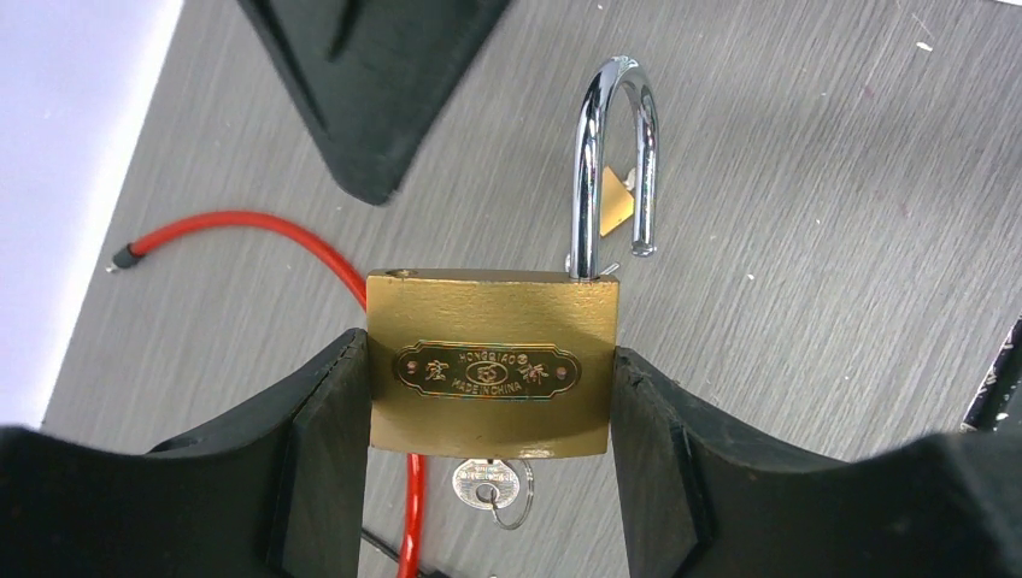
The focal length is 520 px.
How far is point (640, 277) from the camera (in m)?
0.344
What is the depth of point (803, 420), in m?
0.307
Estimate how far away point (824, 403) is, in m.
0.304
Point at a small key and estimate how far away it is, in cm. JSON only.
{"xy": [483, 481], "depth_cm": 15.3}
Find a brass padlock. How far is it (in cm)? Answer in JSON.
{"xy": [494, 340], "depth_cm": 13.4}
